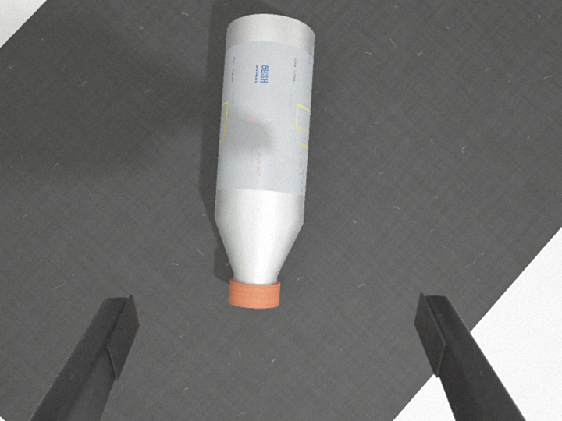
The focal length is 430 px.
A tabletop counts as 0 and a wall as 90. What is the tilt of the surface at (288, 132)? 30 degrees
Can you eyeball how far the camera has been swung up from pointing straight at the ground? 3 degrees
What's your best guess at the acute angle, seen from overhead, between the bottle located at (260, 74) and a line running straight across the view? 86 degrees
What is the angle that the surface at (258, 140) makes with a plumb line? 84 degrees
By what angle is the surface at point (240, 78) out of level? 34 degrees
